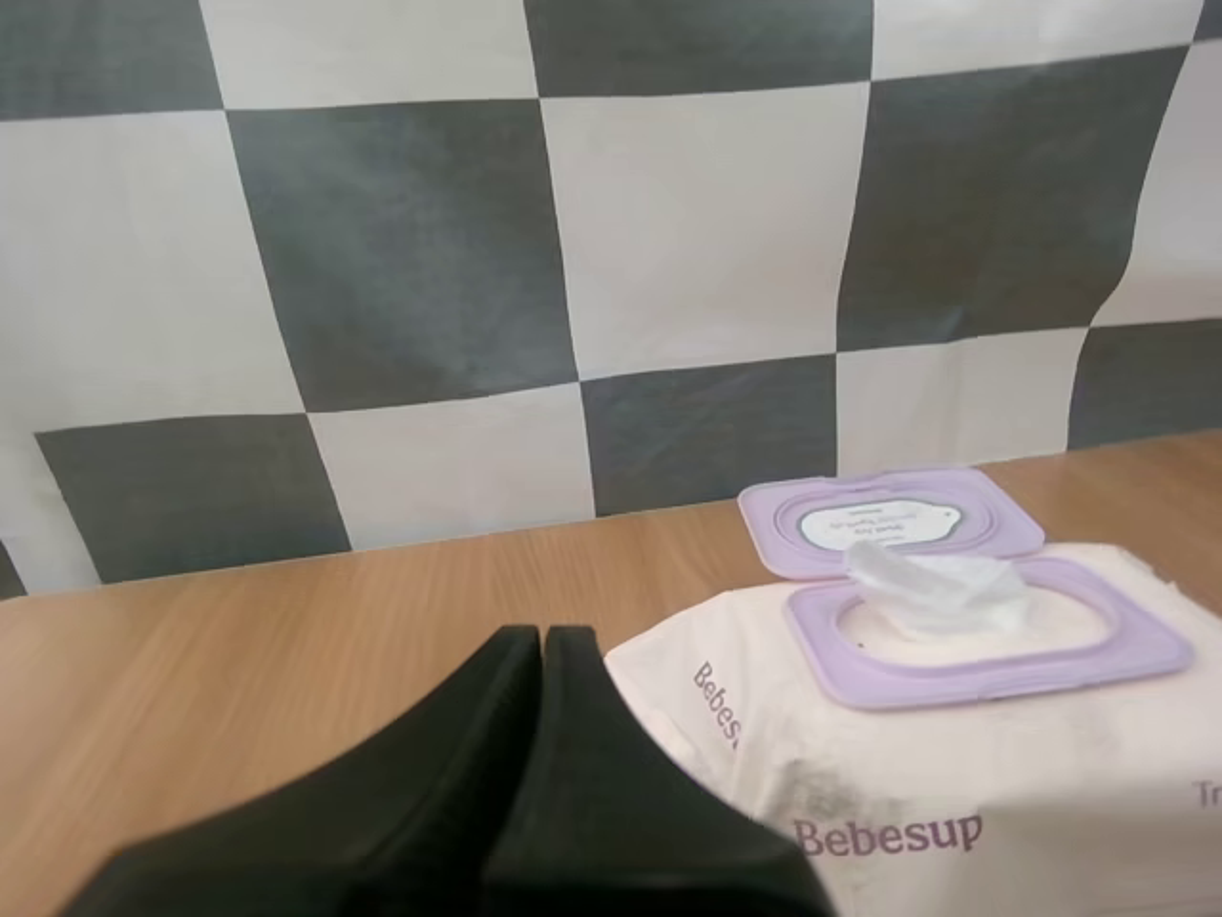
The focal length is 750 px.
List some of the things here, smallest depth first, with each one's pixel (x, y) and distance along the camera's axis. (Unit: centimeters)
- white wet wipes pack: [1100, 801]; 19.2 cm
- checkered cloth: [279, 277]; 38.7 cm

